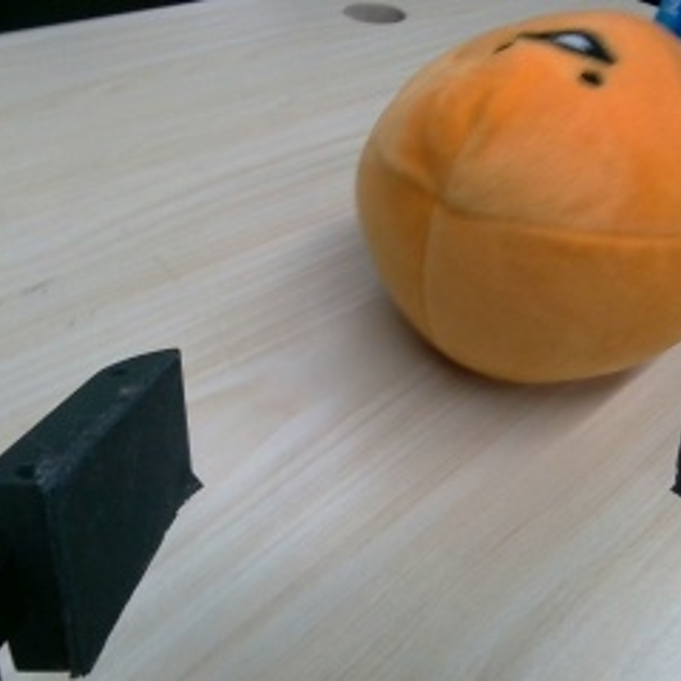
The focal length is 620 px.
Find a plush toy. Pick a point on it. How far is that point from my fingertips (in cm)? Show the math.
Where the fingertips would meet: pixel (432, 381), depth ≈ 11.4 cm
Plush toy: pixel (574, 185), depth ≈ 14.5 cm
Ahead = object depth - fingertip depth = 14.5 - 11.4 = 3.1 cm
Right of the fingertips ≈ 3.6 cm
Down from the fingertips ≈ -4.4 cm
Straight-line distance = sqrt(ahead^2 + right^2 + down^2) = sqrt(3.1^2 + 3.6^2 + (-4.4)^2) = 6.5 cm
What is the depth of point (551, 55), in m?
0.150
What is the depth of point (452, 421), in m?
0.205
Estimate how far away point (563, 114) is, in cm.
14.5
